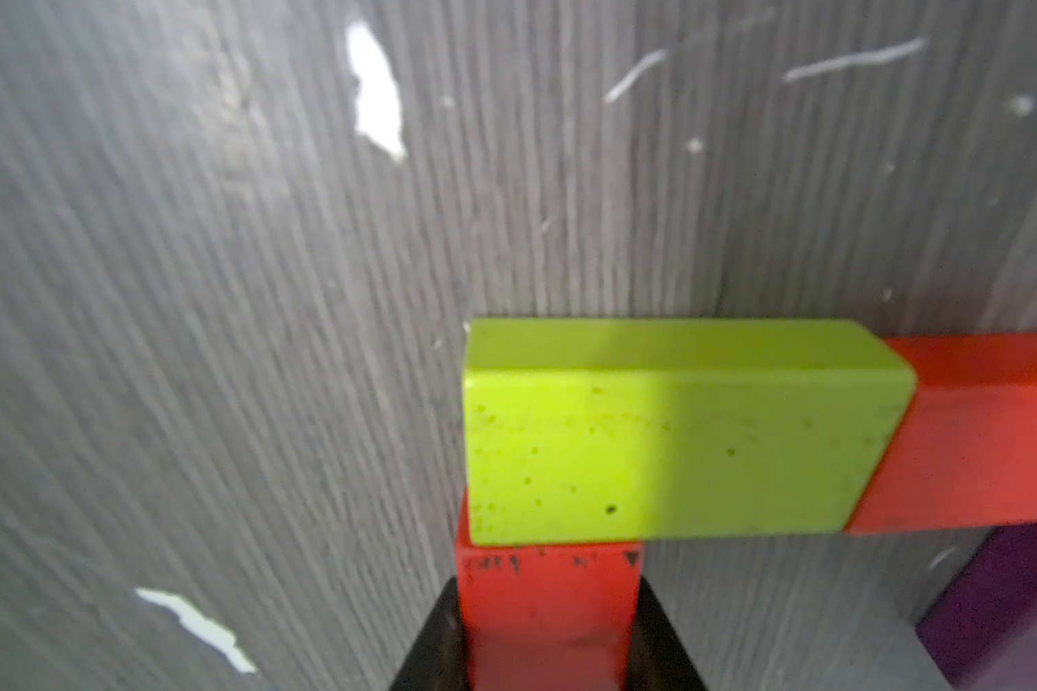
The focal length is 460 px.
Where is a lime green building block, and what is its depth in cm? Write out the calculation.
Position in the image: (643, 430)
Edge pixels: (465, 432), (893, 432)
Span in the image = 893 - 465 = 428 px
True span ~ 5.6 cm
Depth = focal length * true span / span in the image = 460 * 5.6 / 428 = 6.0 cm
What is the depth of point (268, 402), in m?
0.07
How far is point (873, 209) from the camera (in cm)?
6.2
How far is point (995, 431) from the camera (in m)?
0.06
